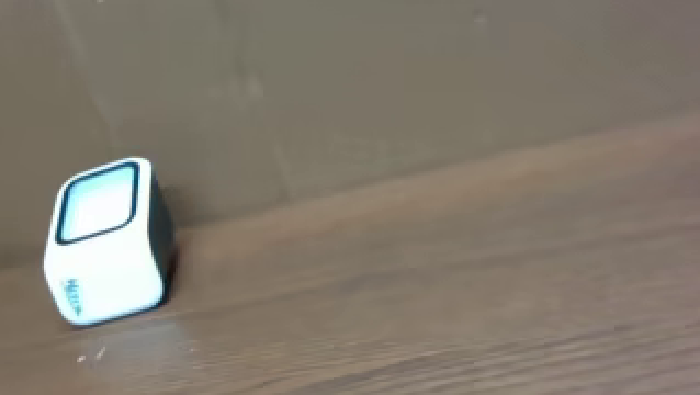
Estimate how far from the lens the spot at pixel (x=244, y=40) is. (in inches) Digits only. 23.2
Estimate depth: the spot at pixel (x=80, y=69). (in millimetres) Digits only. 614
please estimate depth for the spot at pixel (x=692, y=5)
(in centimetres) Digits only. 55.1
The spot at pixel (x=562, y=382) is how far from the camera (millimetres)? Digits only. 358
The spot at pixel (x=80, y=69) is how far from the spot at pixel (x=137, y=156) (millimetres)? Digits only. 102
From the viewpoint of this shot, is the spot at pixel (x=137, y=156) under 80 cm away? Yes
